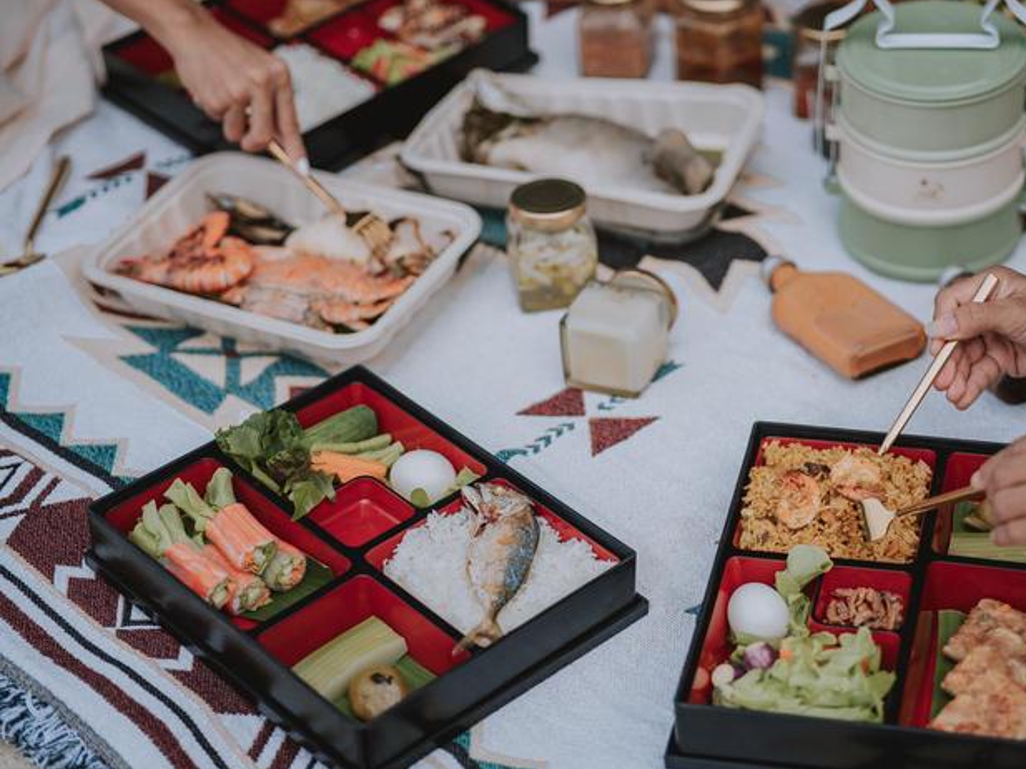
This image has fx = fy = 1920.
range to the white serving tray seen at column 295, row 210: 4.7 feet.
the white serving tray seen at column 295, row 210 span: 0.9 feet.
